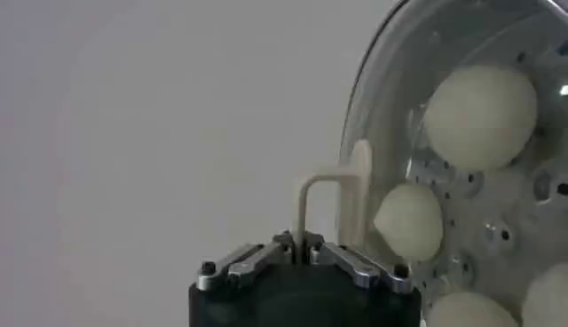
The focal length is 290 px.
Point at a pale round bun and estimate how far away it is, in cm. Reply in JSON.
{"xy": [409, 226], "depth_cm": 26.7}
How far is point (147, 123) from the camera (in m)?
0.485
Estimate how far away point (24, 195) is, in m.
0.487
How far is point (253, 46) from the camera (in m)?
0.478
